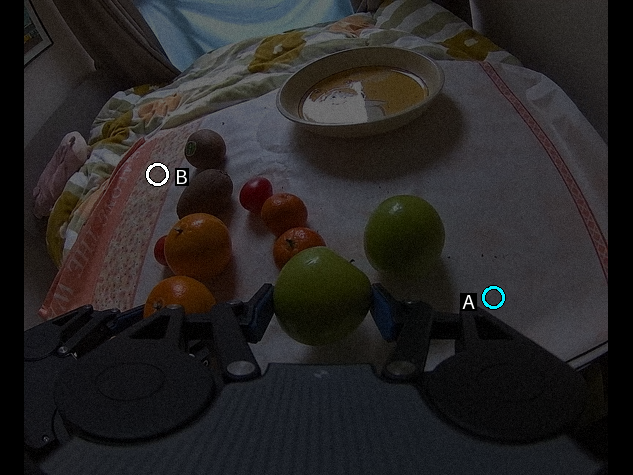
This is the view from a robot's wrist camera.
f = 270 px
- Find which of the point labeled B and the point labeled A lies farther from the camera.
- The point labeled B
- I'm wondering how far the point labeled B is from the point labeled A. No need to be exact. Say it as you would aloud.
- Seventeen inches
